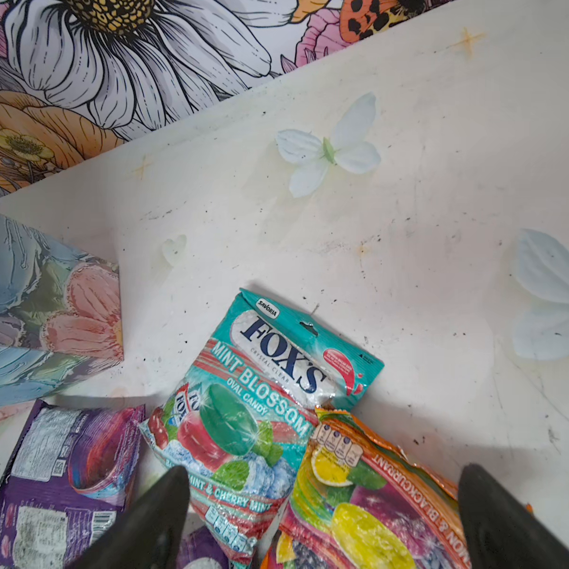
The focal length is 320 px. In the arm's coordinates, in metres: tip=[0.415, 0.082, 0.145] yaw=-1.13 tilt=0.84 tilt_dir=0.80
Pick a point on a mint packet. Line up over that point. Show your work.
Mint packet: pixel (267, 389)
Going straight down, the gripper lands at: (390, 444)
Offset right in the image ≈ -0.084 m
Offset up in the image ≈ 0.033 m
Image right, in the arm's axes = (cos(yaw), sin(yaw)) = (cos(-1.13), sin(-1.13)) = (0.427, -0.904)
Image up, in the arm's axes = (-sin(yaw), cos(yaw)) = (0.904, 0.427)
Move = offset right × image right + offset up × image up = -0.084 × (0.427, -0.904) + 0.033 × (0.904, 0.427) = (-0.006, 0.090) m
Goal = tip + move = (0.415, 0.082) + (-0.006, 0.090) = (0.409, 0.172) m
Length of the move = √((-0.006)² + 0.090²) = 0.090 m
Lined up already (within 0.02 m)? 0.090 ≥ 0.02, so no
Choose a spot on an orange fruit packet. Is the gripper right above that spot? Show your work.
Orange fruit packet: pixel (370, 492)
Going straight down, the gripper lands at: (390, 444)
Offset right in the image ≈ -0.012 m
Offset up in the image ≈ -0.023 m
Image right, in the arm's axes = (cos(yaw), sin(yaw)) = (cos(-1.13), sin(-1.13)) = (0.427, -0.904)
Image up, in the arm's axes = (-sin(yaw), cos(yaw)) = (0.904, 0.427)
Move = offset right × image right + offset up × image up = -0.012 × (0.427, -0.904) + (-0.023) × (0.904, 0.427) = (-0.026, 0.001) m
Goal = tip + move = (0.415, 0.082) + (-0.026, 0.001) = (0.389, 0.083) m
Length of the move = √((-0.026)² + 0.001²) = 0.026 m
Lined up (within 0.02 m)? 0.026 ≥ 0.02, so no
